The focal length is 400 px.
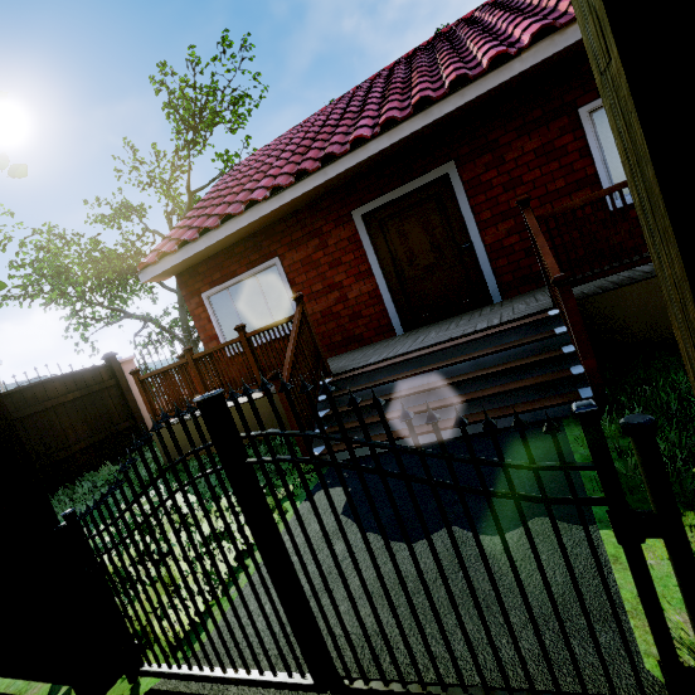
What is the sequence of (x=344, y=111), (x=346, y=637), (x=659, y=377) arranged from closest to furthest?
(x=346, y=637), (x=659, y=377), (x=344, y=111)

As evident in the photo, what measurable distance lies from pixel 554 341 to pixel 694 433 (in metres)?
1.57

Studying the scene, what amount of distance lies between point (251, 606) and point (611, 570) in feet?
6.93

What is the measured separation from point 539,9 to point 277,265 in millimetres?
5516

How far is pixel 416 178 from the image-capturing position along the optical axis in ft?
20.8

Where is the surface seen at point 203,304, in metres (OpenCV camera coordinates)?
(-3.02, -0.92, 8.31)

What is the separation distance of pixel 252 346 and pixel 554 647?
4.85m

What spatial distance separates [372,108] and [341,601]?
721 centimetres

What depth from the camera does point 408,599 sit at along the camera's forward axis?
155 cm

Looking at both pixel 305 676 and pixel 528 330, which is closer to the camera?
pixel 305 676

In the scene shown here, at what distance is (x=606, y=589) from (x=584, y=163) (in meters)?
5.89

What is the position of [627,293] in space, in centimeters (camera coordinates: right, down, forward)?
(273, -53, 404)

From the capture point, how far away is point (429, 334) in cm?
566

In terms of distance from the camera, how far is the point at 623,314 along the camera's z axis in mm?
4084

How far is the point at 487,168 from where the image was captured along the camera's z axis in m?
5.97

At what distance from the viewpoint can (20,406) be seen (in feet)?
24.4

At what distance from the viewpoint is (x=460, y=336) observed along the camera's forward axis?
4.68 m

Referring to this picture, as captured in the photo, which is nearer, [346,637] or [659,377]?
[346,637]

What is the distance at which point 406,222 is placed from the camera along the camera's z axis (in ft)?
21.7

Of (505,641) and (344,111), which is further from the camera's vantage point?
(344,111)

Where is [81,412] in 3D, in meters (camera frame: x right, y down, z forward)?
(-5.67, 1.37, 8.37)

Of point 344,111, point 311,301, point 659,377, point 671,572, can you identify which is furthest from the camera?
point 344,111

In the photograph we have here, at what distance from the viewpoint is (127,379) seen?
377 inches
